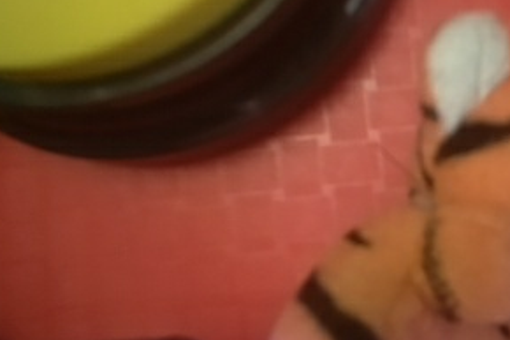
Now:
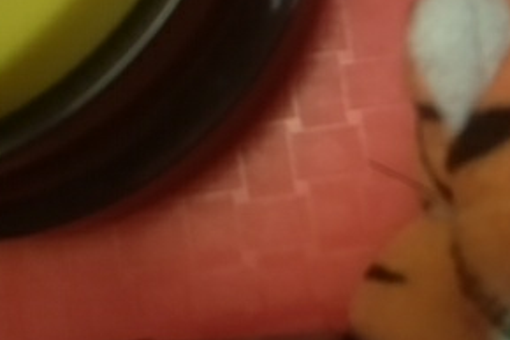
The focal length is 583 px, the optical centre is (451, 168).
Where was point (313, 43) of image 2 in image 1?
[391, 20]
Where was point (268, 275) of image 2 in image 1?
[343, 206]
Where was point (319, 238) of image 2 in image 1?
[386, 178]
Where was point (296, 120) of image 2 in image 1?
[372, 81]
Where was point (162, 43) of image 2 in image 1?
[284, 5]
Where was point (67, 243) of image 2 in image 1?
[183, 173]
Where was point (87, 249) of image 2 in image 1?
[198, 178]
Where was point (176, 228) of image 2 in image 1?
[272, 164]
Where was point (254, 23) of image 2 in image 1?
out of view
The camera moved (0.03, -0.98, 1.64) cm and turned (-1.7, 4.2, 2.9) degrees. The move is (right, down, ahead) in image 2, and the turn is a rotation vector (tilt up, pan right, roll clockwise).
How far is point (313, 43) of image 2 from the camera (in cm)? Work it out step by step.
Match in image 1: (391, 20)
Lens distortion: small
Without the rotation = (391, 20) rotated by (1.7, -4.2, -2.9) degrees = (339, 4)
Shift in y = 4 - 43 = -39 px
Pixels from centre = 4 - 168 = -164 px
Depth = (focal length · move down - pixels from centre · move ahead) / shift = (583 · (-0.98) - (-164) · 1.64) / (-39) = (-571.34 - (-268.96)) / (-39) = -302.38 / (-39) = 7.8 cm
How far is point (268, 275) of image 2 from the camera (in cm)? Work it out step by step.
Match in image 1: (343, 206)
Lens distortion: small
Without the rotation = (343, 206) rotated by (1.7, -4.2, -2.9) degrees = (300, 196)
Shift in y = 196 - 275 = -79 px
Pixels from centre = 196 - 168 = 28 px
Depth = (focal length · move down - pixels from centre · move ahead) / shift = (583 · (-0.98) - 28 · 1.64) / (-79) = (-571.34 - 45.92) / (-79) = -617.26 / (-79) = 7.8 cm
